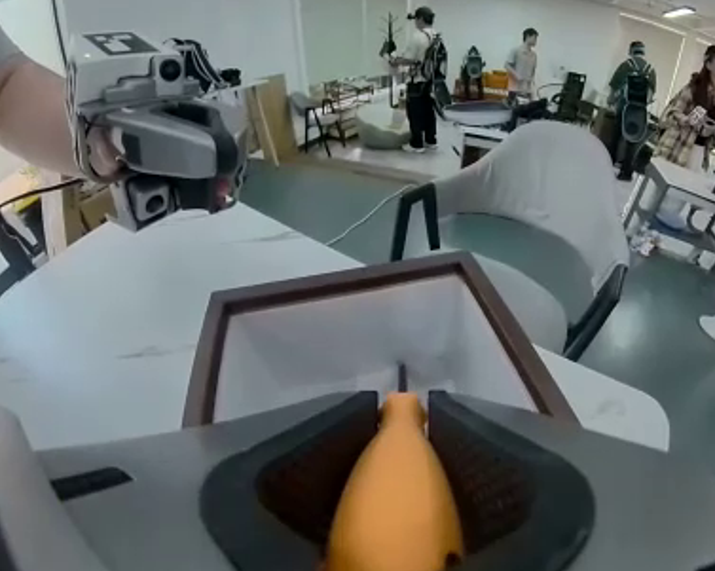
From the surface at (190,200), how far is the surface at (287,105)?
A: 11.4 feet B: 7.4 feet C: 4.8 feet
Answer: A: 11.4 feet
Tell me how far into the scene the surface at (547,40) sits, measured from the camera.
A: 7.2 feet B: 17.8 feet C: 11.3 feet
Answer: C: 11.3 feet
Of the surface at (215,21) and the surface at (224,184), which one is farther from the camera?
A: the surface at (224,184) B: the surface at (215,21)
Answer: B: the surface at (215,21)
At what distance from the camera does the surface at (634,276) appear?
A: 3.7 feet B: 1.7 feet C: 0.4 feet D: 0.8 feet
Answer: A: 3.7 feet
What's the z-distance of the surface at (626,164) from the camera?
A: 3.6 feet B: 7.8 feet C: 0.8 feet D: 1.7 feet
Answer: B: 7.8 feet
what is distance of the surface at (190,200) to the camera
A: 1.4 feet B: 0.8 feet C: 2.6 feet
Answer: B: 0.8 feet
